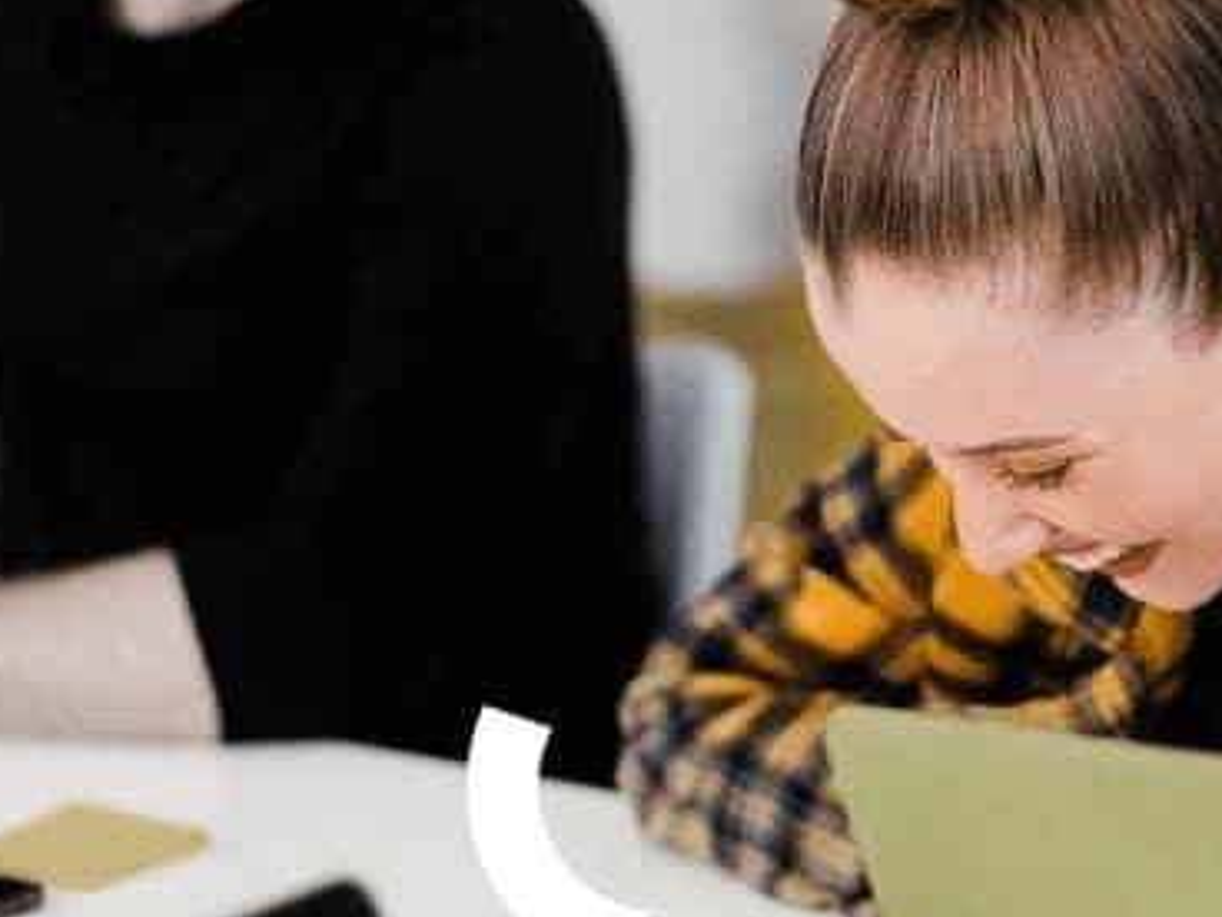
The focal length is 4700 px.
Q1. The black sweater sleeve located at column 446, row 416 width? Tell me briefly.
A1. Just about 0.4 feet.

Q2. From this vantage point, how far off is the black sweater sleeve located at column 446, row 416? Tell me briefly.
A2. It's about 6.8 feet away.

